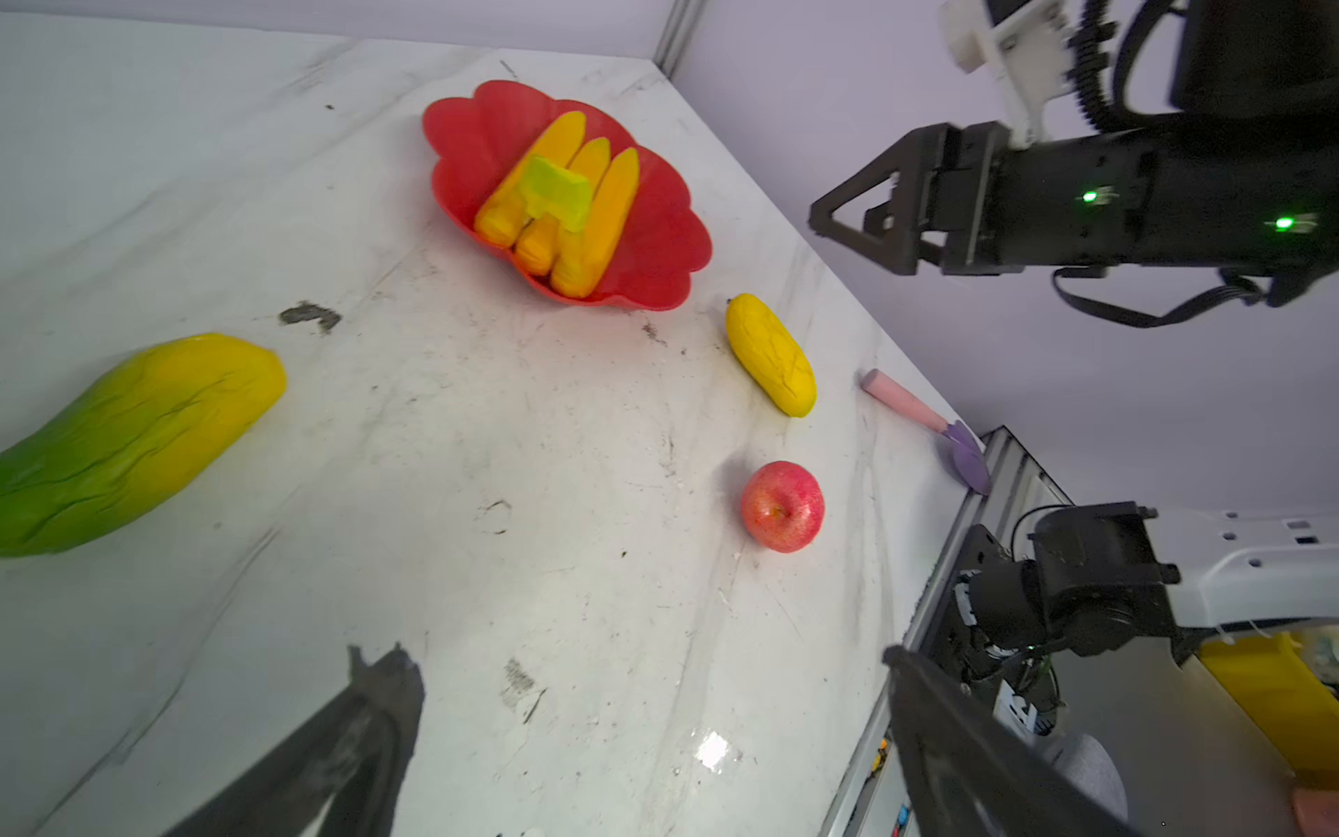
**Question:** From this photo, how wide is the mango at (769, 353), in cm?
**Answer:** Roughly 4.9 centimeters.

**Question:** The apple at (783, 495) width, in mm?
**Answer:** 59 millimeters wide.

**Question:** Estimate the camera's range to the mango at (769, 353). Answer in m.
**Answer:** Maybe 0.433 meters.

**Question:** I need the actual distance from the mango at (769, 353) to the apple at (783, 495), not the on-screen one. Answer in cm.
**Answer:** It's about 14.2 centimeters.

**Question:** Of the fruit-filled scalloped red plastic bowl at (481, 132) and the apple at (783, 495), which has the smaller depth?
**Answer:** It's the apple.

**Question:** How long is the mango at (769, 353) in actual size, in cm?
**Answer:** Probably 12.2 centimeters.

